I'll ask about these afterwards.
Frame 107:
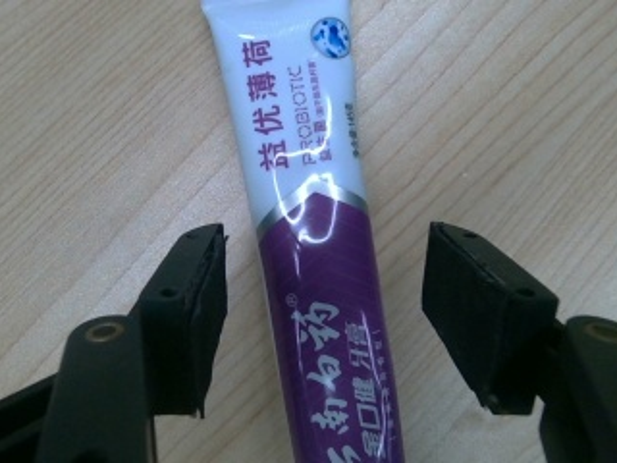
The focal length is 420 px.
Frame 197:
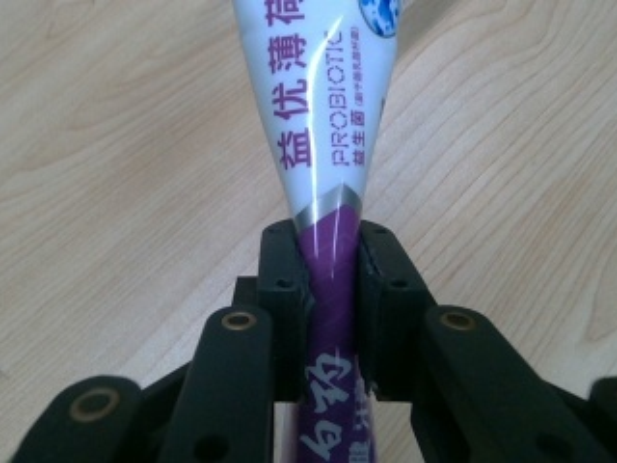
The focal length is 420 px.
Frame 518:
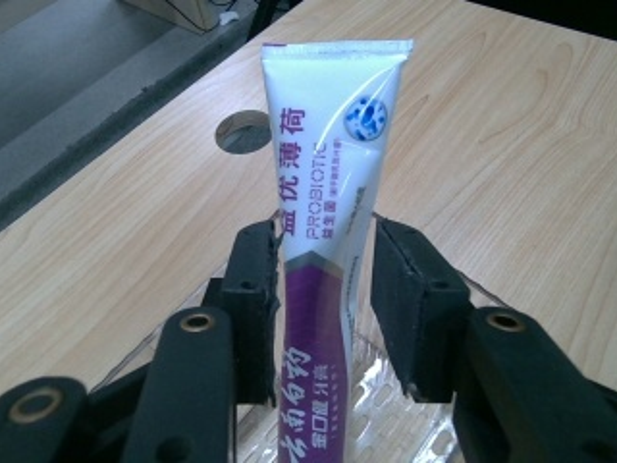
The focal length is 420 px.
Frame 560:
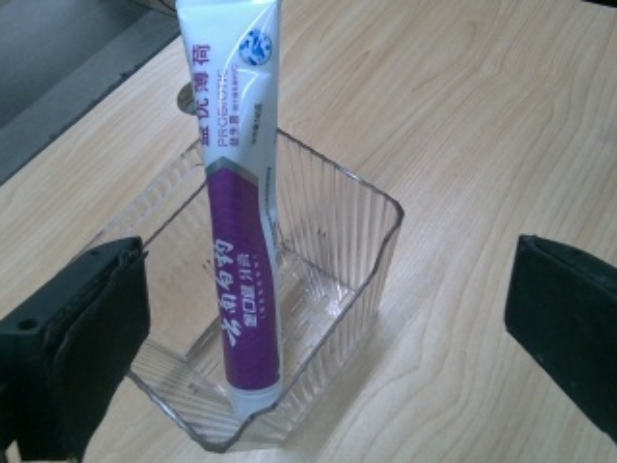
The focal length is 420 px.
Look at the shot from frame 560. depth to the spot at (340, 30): 38.5 cm.
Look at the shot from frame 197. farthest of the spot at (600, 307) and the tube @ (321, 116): The spot at (600, 307).
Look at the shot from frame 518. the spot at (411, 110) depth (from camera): 33.0 cm.
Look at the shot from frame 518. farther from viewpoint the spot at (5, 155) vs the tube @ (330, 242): The spot at (5, 155).
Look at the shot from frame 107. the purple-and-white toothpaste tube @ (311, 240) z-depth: 11.6 cm.
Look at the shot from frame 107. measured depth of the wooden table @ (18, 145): 13.2 cm.
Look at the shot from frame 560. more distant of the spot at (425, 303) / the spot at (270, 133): The spot at (425, 303).
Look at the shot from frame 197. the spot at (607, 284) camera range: 18.0 cm.
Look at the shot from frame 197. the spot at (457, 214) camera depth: 18.7 cm.
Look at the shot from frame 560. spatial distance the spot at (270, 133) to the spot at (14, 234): 25.6 cm.
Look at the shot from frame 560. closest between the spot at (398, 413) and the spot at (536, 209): The spot at (398, 413).
